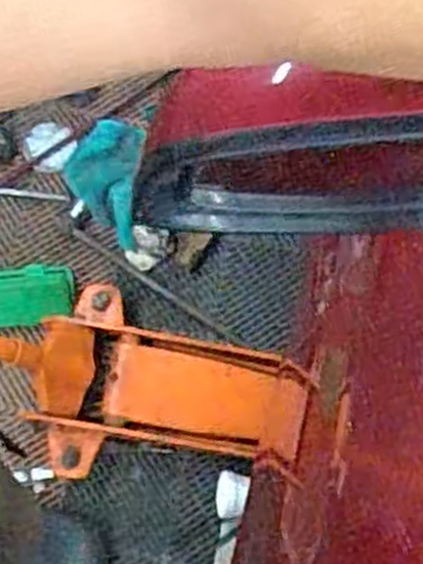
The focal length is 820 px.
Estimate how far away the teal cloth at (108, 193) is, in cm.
157.7
